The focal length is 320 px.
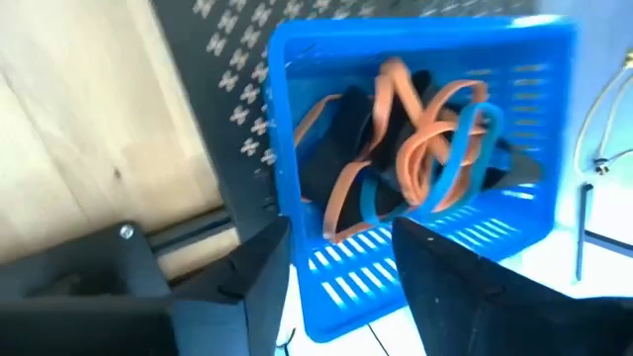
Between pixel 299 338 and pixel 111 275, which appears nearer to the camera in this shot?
pixel 111 275

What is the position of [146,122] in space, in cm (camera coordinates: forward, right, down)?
(26.8, -14.1, -4.5)

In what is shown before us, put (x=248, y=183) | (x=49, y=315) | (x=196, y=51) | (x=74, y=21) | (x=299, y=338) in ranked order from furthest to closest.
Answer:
(x=299, y=338) > (x=74, y=21) > (x=248, y=183) > (x=196, y=51) > (x=49, y=315)

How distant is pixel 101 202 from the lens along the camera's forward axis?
0.886 ft

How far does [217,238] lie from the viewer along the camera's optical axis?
0.302 meters

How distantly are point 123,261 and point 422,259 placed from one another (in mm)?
264

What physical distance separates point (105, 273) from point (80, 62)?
163mm

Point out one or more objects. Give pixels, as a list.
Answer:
- blue tray [404,38]

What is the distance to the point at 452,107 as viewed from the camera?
186 mm

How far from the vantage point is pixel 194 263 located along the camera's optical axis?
301 mm

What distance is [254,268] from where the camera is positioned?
0.068 meters

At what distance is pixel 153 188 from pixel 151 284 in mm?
84

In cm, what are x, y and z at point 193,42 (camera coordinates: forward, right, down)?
(13.3, -5.1, -5.6)

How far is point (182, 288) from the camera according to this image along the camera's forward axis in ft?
0.198

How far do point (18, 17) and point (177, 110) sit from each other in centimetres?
11.5

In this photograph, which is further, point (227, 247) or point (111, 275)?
point (227, 247)

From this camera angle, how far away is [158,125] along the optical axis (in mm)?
273

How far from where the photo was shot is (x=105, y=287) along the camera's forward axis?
242mm
